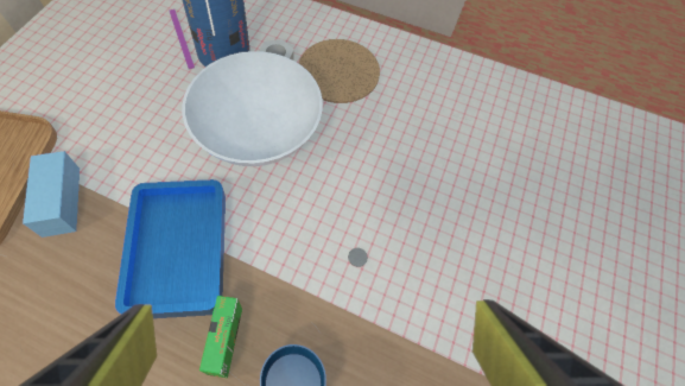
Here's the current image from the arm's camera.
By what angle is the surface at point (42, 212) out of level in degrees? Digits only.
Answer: 0
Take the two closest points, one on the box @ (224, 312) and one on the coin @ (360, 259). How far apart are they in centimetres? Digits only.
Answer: 11.0
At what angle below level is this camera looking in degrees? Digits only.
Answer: 63
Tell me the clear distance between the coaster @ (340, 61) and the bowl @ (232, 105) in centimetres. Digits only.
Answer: 2.9
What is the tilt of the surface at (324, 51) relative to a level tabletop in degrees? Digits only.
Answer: 0
